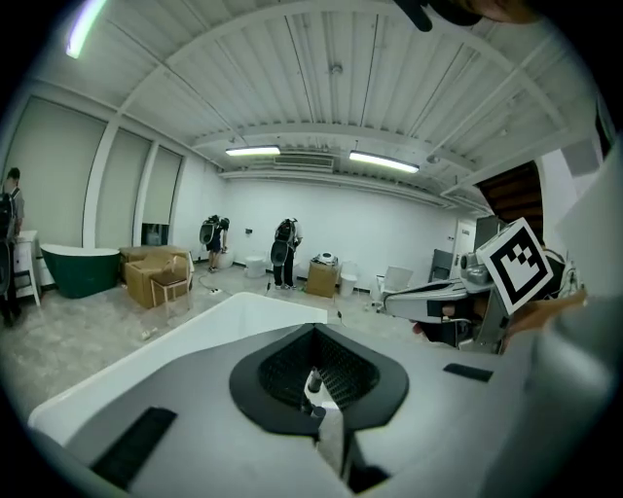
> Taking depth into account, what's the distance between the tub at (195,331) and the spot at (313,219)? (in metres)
~3.270 metres
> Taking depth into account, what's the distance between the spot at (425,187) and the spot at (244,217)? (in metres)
~4.857 metres
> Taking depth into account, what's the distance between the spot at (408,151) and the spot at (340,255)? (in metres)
~2.630 metres
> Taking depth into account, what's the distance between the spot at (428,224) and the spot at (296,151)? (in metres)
~3.630 metres
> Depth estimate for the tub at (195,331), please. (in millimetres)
~625 millimetres
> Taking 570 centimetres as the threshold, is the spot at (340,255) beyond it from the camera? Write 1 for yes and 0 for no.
0
